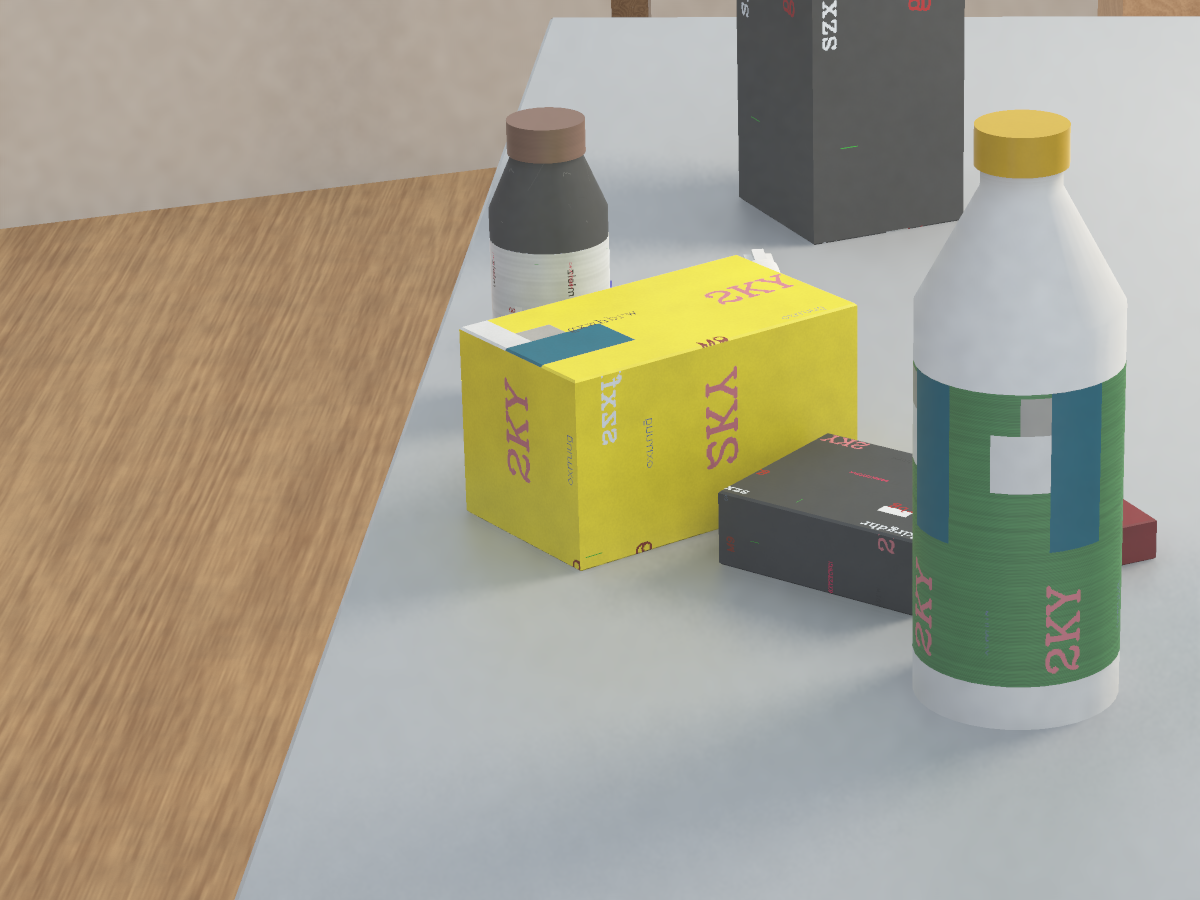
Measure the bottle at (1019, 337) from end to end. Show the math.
Physical size: about 19.8 cm
Edges: (1018, 729), (1020, 110)
Size in pixels = sqrt((1020 - 1018)^2 + (729 - 110)^2) = 619 px
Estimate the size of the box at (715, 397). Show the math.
Physical size: about 14.6 cm
Edges: (465, 463), (856, 360)
Size in pixels = sqrt((856 - 465)^2 + (463 - 360)^2) = 404 px
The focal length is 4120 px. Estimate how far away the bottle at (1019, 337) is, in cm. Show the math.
Depth = focal length * physical size / size in pixels = 4120 * 19.8 / 619 = 131.8 cm
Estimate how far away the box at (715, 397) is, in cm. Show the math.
Depth = focal length * physical size / size in pixels = 4120 * 14.6 / 404 = 148.9 cm
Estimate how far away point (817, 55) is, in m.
1.733
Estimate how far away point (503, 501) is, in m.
1.473
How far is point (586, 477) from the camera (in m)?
1.431
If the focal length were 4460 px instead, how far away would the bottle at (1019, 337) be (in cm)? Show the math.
Depth = focal length * physical size / size in pixels = 4460 * 19.8 / 619 = 142.7 cm
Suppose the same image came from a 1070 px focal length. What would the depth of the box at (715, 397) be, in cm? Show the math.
Depth = focal length * physical size / size in pixels = 1070 * 14.6 / 404 = 38.7 cm
